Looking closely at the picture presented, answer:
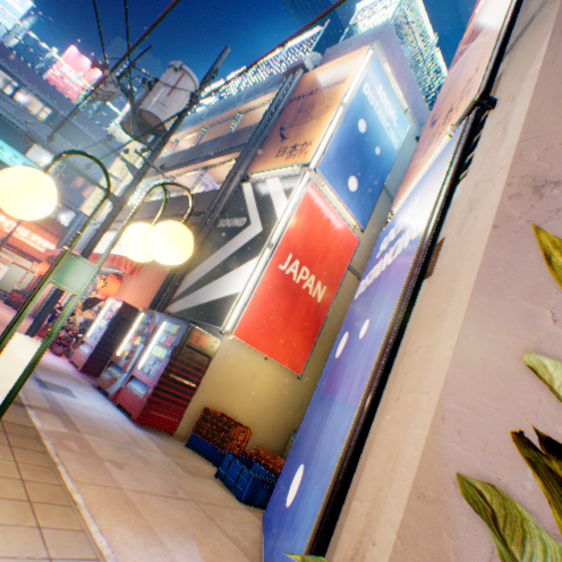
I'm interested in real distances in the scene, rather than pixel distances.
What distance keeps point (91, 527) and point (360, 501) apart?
2.08 meters

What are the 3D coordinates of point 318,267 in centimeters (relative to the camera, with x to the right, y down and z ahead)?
(101, -34, 960)

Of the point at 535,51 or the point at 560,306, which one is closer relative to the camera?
the point at 560,306

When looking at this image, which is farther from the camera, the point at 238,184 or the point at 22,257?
the point at 22,257

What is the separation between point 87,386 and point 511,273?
8427 millimetres

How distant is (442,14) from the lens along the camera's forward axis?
21593 mm

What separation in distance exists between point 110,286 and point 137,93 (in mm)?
84555

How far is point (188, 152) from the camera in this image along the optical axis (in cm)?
1640

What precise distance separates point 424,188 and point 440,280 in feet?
4.76

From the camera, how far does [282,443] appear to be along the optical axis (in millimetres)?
9317

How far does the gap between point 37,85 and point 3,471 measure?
34935mm

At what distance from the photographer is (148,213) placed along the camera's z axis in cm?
1535

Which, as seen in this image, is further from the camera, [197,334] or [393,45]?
[393,45]

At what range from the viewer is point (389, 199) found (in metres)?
11.8

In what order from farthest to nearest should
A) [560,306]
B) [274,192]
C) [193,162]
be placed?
[193,162] → [274,192] → [560,306]

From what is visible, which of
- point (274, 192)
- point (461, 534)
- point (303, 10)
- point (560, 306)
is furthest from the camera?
point (303, 10)

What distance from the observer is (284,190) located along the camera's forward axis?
9.05 meters

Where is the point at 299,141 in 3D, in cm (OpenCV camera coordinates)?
(52, -383, 995)

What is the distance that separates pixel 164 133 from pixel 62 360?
6.59 m

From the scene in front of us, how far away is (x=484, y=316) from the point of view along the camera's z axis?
2.02m

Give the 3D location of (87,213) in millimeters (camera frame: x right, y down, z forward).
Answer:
(-10661, -3718, 20231)

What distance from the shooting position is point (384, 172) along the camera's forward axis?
1133cm

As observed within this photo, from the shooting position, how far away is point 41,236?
29.7m
